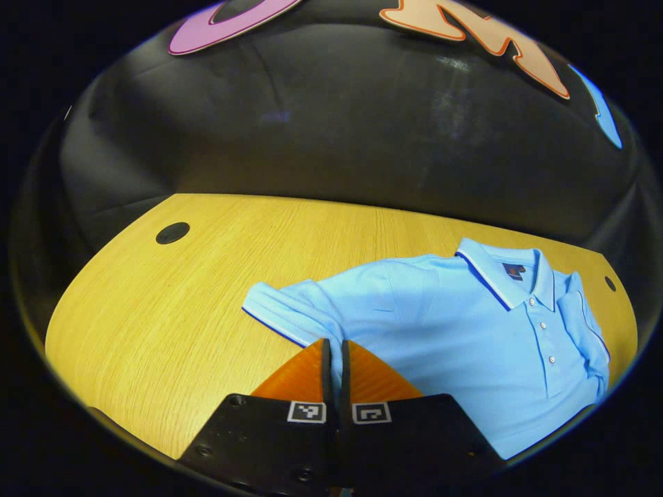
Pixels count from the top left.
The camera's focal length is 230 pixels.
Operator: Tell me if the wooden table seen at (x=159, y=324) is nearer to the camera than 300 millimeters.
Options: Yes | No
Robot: Yes
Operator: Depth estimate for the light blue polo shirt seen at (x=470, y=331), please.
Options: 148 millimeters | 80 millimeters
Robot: 148 millimeters
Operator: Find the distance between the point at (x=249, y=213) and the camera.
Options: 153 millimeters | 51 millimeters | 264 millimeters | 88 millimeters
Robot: 264 millimeters
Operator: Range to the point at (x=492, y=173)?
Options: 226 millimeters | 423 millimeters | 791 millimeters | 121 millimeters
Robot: 226 millimeters
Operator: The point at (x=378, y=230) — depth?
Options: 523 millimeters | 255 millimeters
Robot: 255 millimeters
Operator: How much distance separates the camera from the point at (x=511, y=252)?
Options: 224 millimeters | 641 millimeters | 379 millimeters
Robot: 224 millimeters
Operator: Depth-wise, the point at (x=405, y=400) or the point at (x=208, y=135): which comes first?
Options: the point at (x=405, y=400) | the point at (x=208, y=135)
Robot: the point at (x=405, y=400)
